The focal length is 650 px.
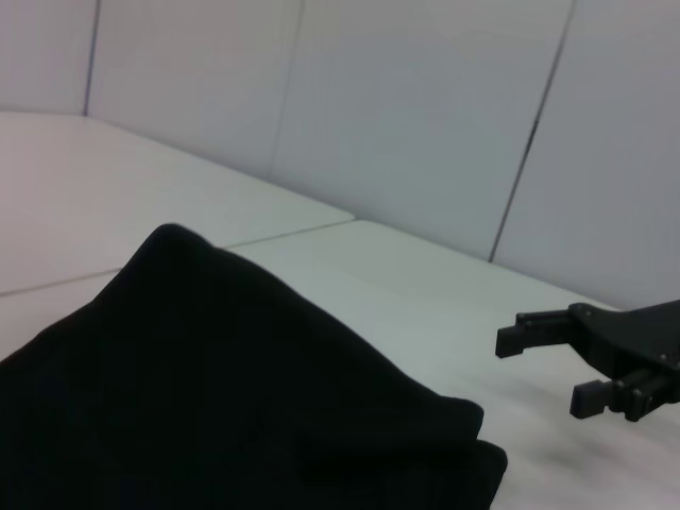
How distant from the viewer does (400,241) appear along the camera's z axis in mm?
871

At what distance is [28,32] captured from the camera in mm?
995

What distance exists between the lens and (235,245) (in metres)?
0.677

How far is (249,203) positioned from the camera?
0.856 metres

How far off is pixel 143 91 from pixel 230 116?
0.167 metres

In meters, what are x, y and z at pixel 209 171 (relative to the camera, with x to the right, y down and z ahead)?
(-0.185, -0.132, 0.975)

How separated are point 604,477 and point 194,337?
0.272 m

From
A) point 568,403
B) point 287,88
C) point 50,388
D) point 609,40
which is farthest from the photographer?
point 287,88

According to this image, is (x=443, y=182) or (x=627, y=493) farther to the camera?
(x=443, y=182)

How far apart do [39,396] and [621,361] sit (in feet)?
1.092

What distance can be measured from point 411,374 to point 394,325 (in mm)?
95

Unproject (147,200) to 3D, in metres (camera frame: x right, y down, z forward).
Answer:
(-0.214, -0.068, 0.751)

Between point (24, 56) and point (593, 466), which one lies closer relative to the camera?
point (593, 466)

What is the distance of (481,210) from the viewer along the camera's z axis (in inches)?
34.74

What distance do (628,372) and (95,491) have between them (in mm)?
304

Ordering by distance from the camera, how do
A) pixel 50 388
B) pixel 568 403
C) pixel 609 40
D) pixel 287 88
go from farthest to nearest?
pixel 287 88, pixel 609 40, pixel 568 403, pixel 50 388

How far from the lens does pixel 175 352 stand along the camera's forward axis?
39.8cm

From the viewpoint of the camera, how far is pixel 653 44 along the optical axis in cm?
76.1

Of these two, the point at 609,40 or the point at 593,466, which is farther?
the point at 609,40

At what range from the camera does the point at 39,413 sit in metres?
0.333

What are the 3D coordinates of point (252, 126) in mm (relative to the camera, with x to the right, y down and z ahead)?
(-125, -206, 1010)

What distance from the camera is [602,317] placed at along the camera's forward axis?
418mm

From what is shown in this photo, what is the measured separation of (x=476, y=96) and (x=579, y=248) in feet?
0.783
